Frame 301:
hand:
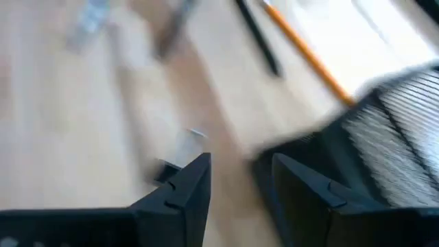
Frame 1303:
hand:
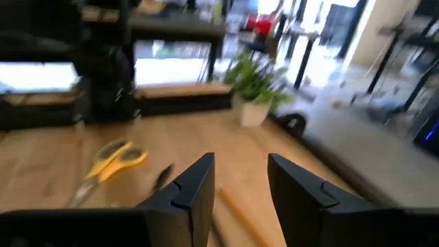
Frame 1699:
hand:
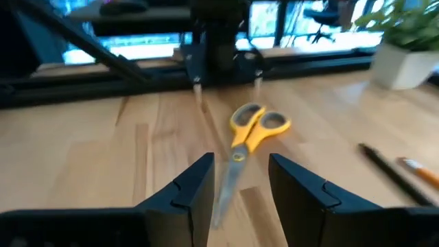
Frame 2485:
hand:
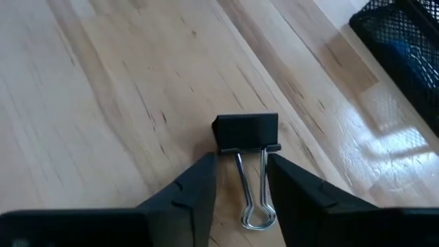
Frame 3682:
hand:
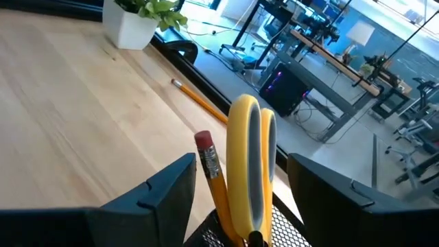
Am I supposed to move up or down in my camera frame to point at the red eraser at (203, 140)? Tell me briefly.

Up, in its own frame.

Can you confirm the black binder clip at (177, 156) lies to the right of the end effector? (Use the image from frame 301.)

No.

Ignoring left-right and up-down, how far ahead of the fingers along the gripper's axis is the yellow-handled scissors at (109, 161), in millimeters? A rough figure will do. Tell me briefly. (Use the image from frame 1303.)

Around 218 mm forward.

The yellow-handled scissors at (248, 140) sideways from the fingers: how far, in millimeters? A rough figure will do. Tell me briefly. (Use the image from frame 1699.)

Something like 18 mm right.

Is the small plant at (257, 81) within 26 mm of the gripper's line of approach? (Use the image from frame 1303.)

No.

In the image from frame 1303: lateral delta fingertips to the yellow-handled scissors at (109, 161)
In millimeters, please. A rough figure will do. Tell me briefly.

Something like 196 mm left.

